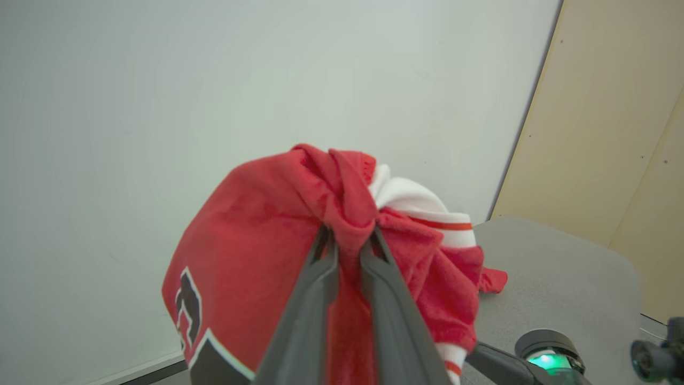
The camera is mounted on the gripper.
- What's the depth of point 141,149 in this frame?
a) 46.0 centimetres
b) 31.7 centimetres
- a)
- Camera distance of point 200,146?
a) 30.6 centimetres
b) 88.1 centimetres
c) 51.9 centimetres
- c)
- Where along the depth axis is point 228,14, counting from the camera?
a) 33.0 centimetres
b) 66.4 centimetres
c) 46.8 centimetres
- c)
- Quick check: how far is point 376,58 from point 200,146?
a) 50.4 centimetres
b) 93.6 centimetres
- a)
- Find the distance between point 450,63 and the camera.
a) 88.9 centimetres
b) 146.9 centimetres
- a)
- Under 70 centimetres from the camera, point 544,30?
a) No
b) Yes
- a)
